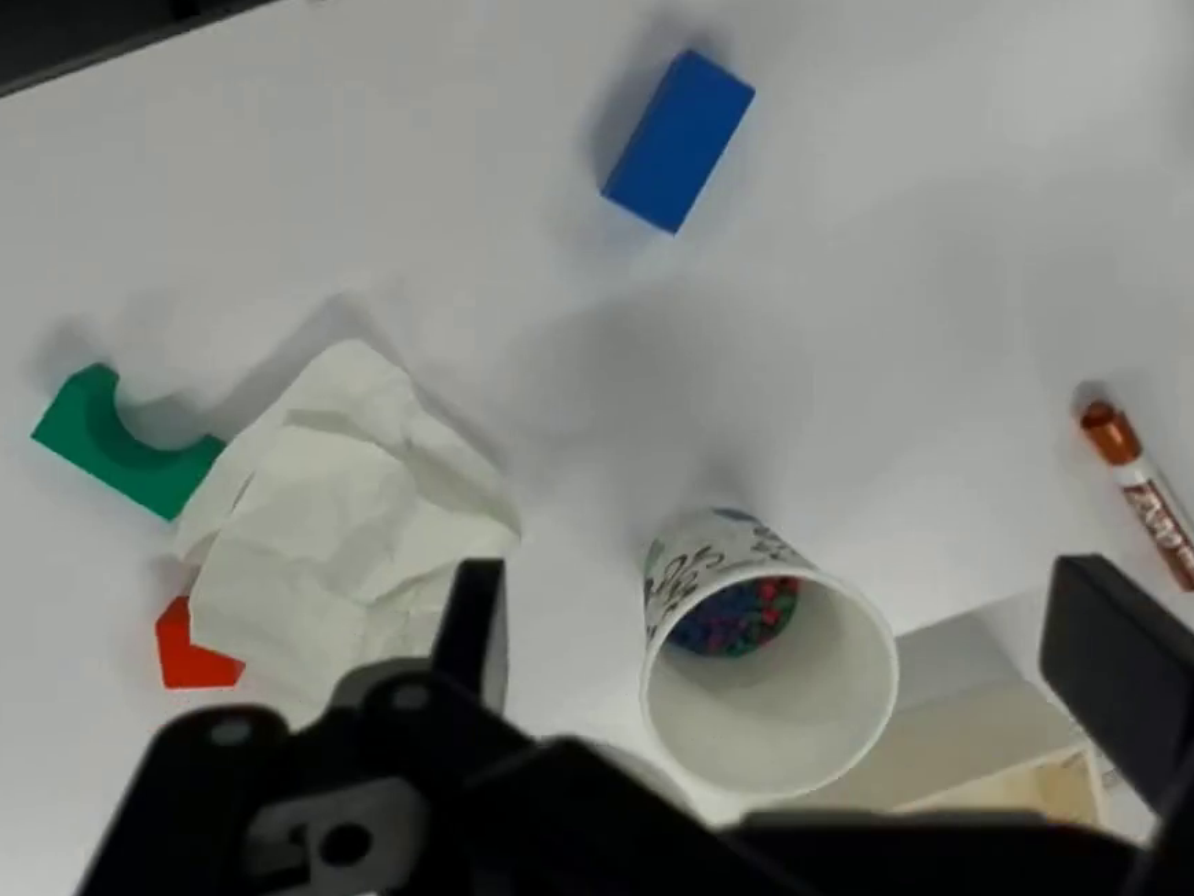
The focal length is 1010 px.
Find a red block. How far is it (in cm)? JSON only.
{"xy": [190, 654], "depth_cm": 41.5}
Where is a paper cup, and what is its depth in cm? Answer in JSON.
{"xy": [772, 682], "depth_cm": 40.4}
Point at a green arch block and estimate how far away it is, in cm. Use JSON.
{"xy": [127, 451], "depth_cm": 39.9}
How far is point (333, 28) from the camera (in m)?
0.382
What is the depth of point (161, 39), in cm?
38.1
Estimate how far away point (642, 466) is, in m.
0.435
